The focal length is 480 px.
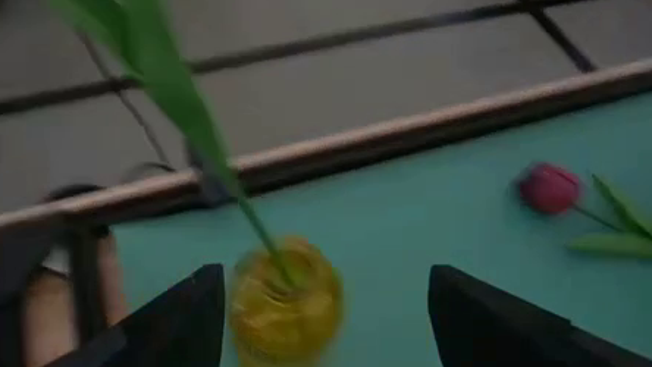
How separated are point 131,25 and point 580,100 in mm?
449

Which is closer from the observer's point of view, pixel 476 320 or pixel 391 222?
pixel 476 320

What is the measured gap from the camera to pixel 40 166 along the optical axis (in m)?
1.369

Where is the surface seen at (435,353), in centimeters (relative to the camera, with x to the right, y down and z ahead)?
(7.6, 11.9, 33.5)

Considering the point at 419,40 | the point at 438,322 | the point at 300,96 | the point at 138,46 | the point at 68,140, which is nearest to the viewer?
the point at 438,322

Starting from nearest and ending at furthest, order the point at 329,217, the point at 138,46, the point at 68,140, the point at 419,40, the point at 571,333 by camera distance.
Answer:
1. the point at 571,333
2. the point at 138,46
3. the point at 329,217
4. the point at 68,140
5. the point at 419,40

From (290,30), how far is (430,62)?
53.7 cm

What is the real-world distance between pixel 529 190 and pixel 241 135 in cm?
121.3

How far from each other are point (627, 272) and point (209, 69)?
4.932 feet

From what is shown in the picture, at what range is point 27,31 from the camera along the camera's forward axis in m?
1.666

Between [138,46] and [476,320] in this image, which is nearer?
[476,320]

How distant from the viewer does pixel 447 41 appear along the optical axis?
187.1 cm

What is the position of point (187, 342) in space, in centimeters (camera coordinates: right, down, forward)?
(-2.2, 2.6, 7.4)

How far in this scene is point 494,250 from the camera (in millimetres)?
387

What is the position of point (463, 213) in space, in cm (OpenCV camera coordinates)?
(11.3, 2.5, 40.3)

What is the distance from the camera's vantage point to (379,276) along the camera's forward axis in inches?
14.26

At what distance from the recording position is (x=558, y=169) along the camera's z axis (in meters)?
0.399

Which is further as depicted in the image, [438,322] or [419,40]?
[419,40]

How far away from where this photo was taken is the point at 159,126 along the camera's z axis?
1.496m

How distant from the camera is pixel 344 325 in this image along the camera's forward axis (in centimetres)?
33.7

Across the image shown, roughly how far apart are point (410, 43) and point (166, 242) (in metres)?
1.657

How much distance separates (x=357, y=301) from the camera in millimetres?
348

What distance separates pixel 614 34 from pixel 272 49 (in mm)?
1369
